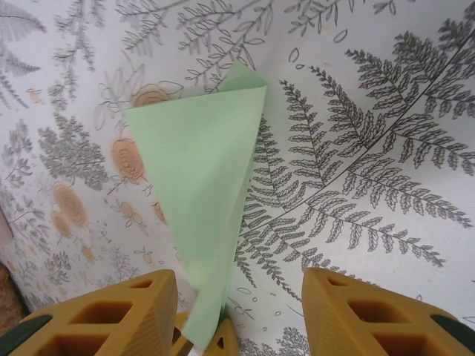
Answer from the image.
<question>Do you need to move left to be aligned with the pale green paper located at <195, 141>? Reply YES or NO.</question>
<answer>YES</answer>
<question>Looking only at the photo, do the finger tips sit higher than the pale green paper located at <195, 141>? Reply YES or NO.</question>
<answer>NO.</answer>
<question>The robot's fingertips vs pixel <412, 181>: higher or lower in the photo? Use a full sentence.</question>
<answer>In the photo, the robot's fingertips appear lower than pixel <412, 181>.</answer>
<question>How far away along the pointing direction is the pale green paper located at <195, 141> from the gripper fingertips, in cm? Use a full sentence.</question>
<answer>In the pointing direction, the distance still to close between the jaws and the pale green paper located at <195, 141> is 6.7 centimetres.</answer>
